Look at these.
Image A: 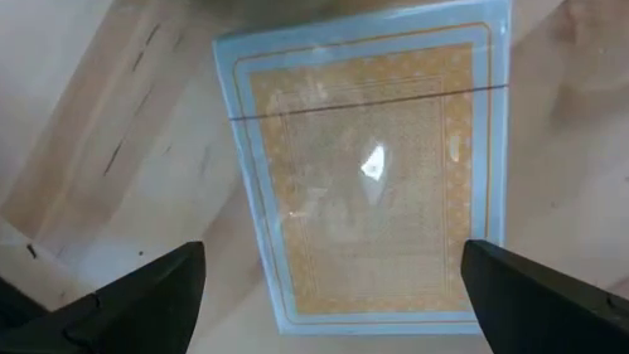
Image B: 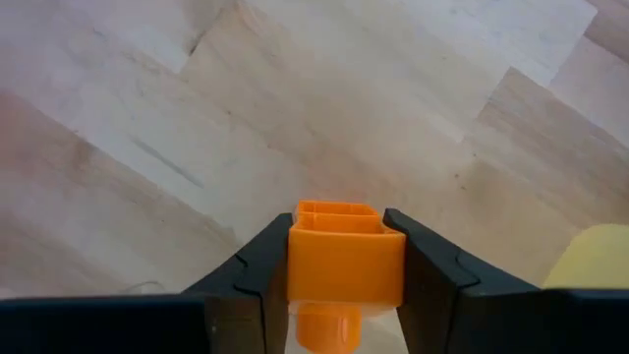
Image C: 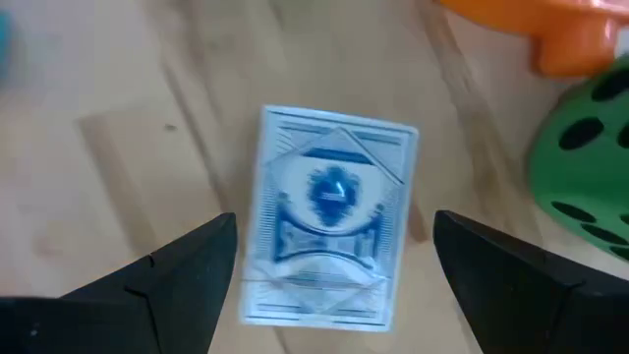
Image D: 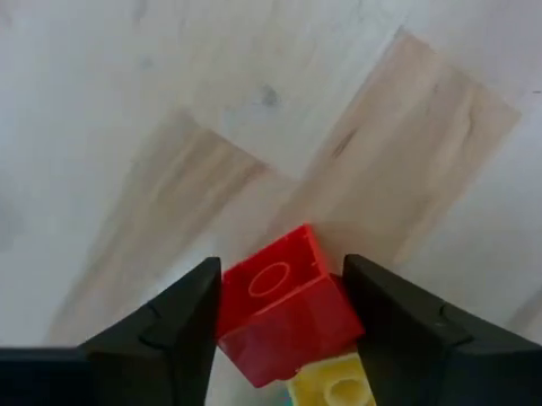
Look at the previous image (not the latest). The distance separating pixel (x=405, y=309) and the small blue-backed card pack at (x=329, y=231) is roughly 3 in.
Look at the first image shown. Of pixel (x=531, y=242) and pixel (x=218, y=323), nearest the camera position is pixel (x=531, y=242).
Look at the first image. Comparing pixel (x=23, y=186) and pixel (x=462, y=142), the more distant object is pixel (x=23, y=186).
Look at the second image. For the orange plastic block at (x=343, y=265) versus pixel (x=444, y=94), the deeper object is pixel (x=444, y=94).
